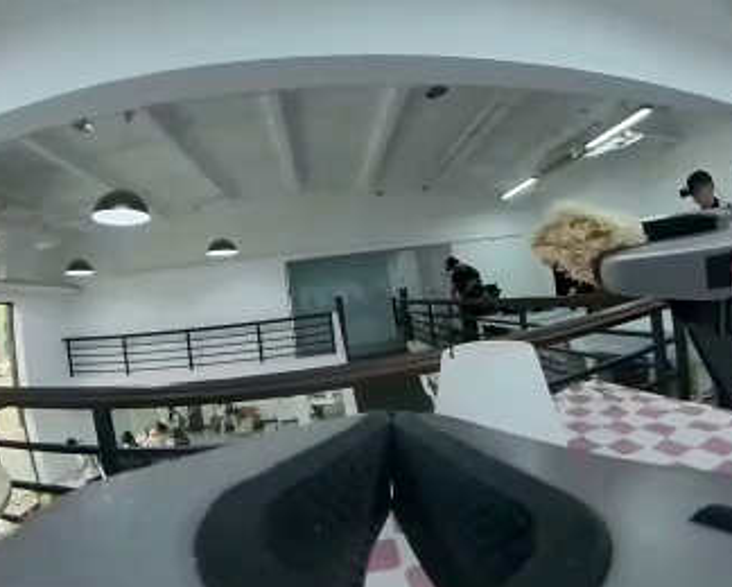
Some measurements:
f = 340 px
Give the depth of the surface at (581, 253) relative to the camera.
0.185 m or so.
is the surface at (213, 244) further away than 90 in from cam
yes
